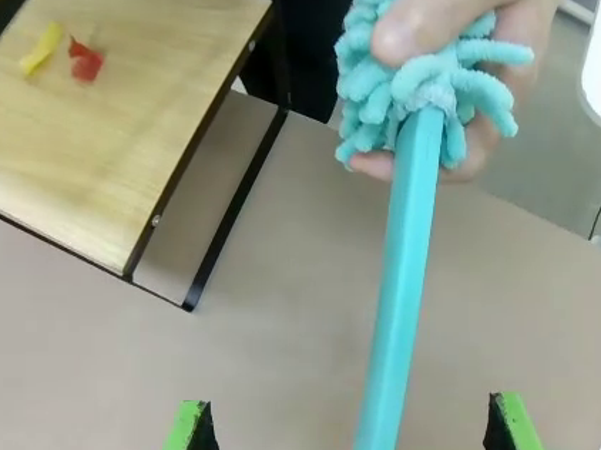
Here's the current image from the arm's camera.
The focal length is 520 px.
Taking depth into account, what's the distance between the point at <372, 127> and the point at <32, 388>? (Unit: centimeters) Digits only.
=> 40.4
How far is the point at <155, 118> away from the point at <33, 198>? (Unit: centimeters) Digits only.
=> 9.1
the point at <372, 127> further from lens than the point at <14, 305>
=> no
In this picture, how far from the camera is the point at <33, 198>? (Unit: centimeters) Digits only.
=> 28.9
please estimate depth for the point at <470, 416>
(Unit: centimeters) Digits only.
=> 40.2
